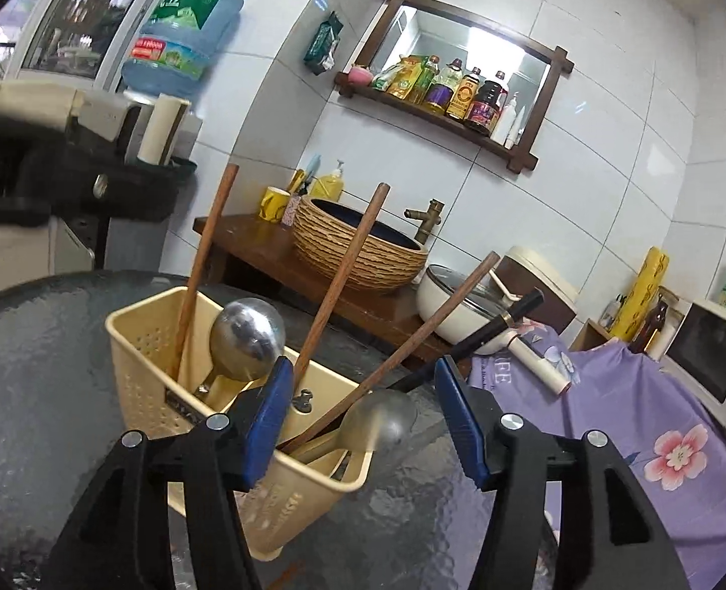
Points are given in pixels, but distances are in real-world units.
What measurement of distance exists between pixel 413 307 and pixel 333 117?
0.76 m

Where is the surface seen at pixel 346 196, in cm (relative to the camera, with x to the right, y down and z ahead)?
(-6.1, -35.4, 108.4)

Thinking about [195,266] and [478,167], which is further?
[478,167]

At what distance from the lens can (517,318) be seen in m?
0.14

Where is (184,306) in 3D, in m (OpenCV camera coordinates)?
(-0.111, 0.008, 0.170)

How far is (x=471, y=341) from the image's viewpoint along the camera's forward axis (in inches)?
5.66

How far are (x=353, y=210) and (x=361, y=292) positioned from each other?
1.156ft

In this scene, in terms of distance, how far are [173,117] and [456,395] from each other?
773mm

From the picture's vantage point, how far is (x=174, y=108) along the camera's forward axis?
1.688 feet

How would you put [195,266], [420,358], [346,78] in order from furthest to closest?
[346,78]
[420,358]
[195,266]

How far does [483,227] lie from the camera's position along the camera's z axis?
1.00 metres

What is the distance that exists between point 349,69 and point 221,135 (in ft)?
1.90

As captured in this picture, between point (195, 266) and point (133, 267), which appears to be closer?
point (195, 266)

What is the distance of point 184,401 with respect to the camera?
110 millimetres

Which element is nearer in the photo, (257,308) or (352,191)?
(257,308)

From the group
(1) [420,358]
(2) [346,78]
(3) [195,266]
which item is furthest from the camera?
(2) [346,78]

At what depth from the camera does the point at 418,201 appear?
1031 mm

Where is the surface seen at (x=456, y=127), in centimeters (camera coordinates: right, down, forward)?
(30.1, -53.5, 85.8)

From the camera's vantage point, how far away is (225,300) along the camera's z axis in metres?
0.46

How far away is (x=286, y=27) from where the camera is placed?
1.949 ft

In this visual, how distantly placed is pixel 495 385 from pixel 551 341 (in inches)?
7.63

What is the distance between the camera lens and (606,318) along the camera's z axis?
0.91 m

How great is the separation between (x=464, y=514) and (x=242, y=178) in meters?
0.95
